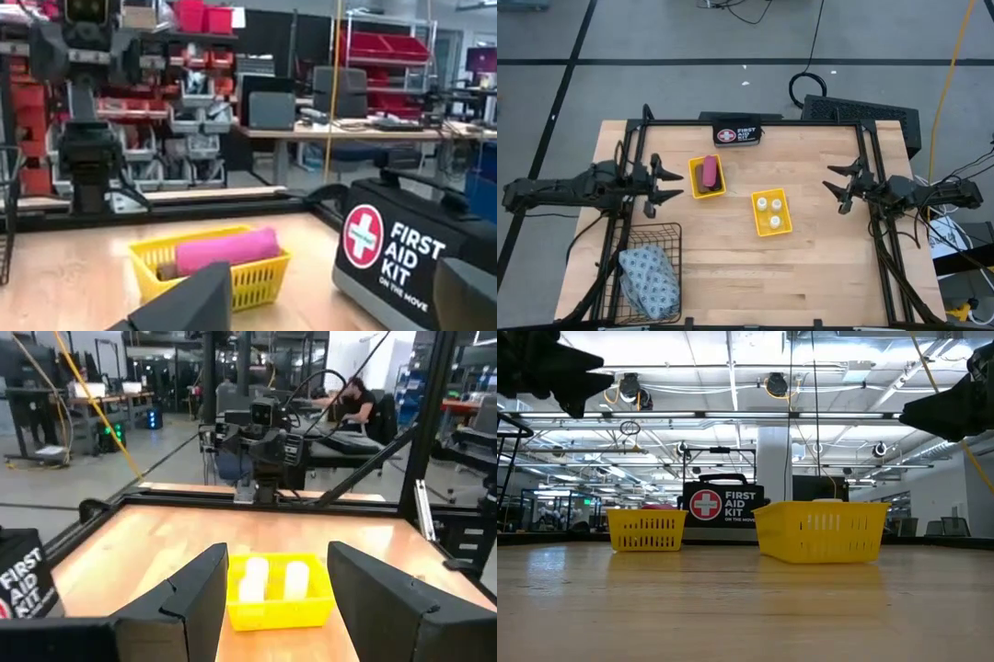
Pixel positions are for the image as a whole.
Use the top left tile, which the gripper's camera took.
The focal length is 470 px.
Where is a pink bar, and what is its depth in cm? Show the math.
Location: (228, 245)
Edge pixels: (177, 261), (275, 241)
Size in the image = √((275 − 177)² + (261 − 241)²) = 100 px
True size ≈ 10.5 cm
Distance = focal length × true size / size in the image = 470 × 10.5 / 100 = 49.4 cm
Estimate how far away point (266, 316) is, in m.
0.50
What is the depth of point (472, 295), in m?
0.09
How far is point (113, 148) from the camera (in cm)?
68.2
